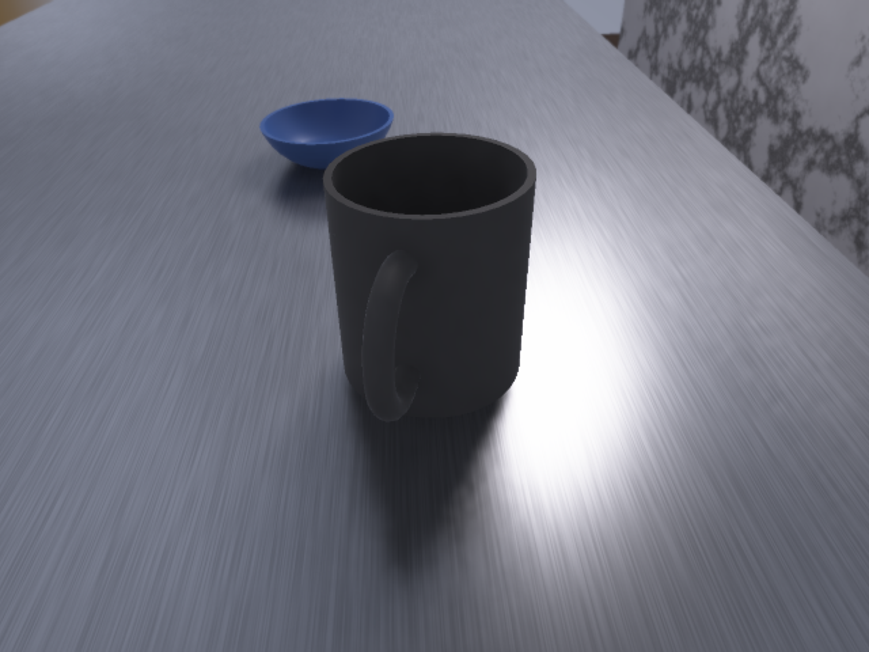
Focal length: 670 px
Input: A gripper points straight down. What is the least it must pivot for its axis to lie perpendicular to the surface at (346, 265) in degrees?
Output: 90
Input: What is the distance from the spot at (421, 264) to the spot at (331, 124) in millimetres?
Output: 312
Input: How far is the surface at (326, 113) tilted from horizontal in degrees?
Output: 59
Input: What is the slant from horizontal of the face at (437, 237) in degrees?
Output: 90
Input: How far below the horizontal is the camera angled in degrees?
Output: 36
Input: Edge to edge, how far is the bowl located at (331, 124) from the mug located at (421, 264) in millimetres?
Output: 154
